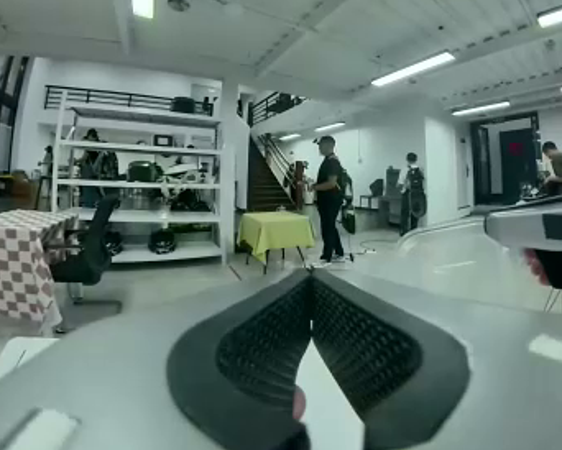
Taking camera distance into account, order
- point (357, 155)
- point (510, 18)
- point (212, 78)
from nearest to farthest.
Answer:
point (510, 18) → point (212, 78) → point (357, 155)

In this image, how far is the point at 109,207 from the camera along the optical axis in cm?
175.0

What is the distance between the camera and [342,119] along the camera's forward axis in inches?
213.58

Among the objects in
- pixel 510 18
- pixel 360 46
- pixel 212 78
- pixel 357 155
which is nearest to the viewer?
pixel 510 18

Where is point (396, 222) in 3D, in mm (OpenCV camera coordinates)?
(2550, 37, 5230)

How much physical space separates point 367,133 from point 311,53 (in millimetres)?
3028

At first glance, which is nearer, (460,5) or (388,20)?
(460,5)

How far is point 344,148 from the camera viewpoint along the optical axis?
600.6 cm

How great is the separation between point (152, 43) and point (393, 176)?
204.42 inches

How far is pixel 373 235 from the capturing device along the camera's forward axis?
472.0 centimetres

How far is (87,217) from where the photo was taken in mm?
2681

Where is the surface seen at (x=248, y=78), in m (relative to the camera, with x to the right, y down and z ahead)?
(-0.576, -2.314, 3.496)

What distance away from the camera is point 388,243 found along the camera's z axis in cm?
419.4

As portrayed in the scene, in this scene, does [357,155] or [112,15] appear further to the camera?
[357,155]

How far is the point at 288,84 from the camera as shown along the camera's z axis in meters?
3.806

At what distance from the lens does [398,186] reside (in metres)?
5.016

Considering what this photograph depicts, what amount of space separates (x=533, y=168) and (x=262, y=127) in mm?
7009

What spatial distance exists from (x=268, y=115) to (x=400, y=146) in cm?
339.6

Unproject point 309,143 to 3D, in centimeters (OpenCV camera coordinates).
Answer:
(71.4, -205.0, 602.7)

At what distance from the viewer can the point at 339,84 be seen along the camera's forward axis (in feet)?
13.249

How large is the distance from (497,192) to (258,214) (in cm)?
585.3

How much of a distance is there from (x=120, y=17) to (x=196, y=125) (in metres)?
1.737
